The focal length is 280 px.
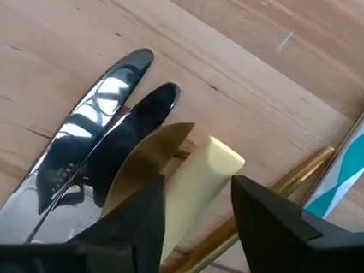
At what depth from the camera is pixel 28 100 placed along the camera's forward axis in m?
0.108

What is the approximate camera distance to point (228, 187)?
0.413 feet

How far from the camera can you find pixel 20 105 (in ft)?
0.355

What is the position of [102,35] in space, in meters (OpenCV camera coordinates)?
(-0.031, -0.039, 0.106)

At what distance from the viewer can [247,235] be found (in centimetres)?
8.9

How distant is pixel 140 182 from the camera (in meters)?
0.120

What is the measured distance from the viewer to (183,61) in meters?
0.112

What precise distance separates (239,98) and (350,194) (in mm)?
74

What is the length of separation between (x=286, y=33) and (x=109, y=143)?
0.086 metres

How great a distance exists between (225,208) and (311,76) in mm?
69

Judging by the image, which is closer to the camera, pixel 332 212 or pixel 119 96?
pixel 119 96

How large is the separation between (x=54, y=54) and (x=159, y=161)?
60 mm

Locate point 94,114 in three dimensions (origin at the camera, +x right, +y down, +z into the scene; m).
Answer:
(-0.036, -0.009, 0.112)

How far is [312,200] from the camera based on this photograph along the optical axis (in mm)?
128

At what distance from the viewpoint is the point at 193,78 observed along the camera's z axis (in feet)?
0.374

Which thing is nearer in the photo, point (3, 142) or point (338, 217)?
point (3, 142)
